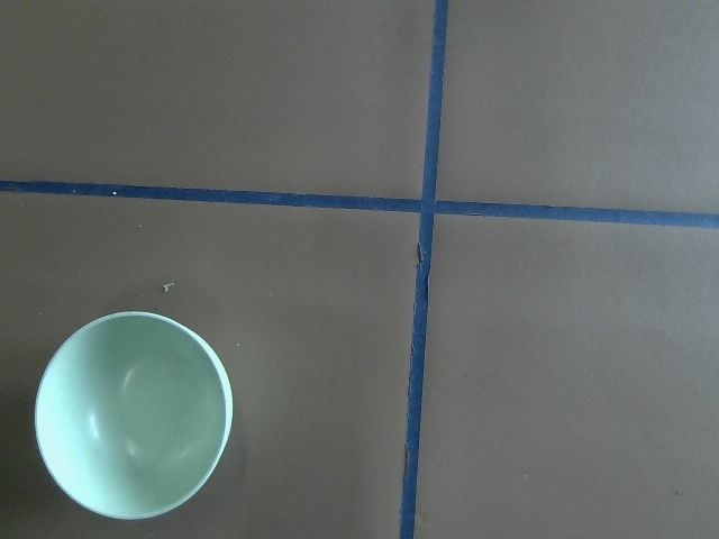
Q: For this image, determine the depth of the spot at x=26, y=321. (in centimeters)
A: 41.8 cm or so.
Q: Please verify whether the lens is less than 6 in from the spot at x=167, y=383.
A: no
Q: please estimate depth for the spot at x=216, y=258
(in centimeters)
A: Roughly 40.9 cm from the viewpoint.
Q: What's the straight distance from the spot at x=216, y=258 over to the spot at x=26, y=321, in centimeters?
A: ~16.5 cm
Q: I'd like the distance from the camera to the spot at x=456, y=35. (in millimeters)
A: The camera is 407 mm from the spot at x=456, y=35.
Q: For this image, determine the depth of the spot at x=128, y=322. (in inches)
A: Roughly 14.3 in from the viewpoint.
